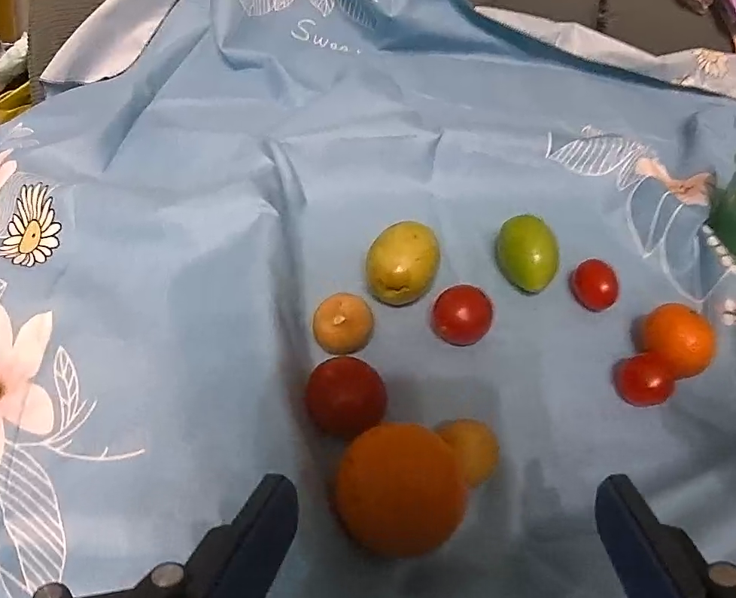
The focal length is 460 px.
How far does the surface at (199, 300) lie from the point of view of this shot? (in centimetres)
That's 21.0 centimetres.
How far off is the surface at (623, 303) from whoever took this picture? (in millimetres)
241 millimetres, roughly.
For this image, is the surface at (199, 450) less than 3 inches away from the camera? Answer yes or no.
no
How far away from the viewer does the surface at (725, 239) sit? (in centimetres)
Looks like 24.9 centimetres.
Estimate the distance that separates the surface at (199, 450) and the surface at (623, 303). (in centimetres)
That's roughly 23.6 centimetres.
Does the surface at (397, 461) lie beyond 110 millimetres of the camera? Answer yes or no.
yes
